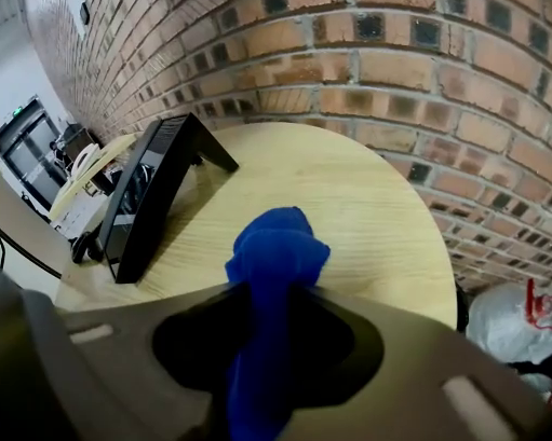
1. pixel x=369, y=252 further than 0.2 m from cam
No.
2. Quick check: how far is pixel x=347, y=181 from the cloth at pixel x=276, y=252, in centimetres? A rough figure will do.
13 cm.
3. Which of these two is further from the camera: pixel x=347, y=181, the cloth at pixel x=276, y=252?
Pixel x=347, y=181.
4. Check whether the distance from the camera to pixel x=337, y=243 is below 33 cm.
Yes.
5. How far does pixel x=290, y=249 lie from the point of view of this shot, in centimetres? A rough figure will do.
11 cm.
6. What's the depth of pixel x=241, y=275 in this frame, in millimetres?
107 mm.
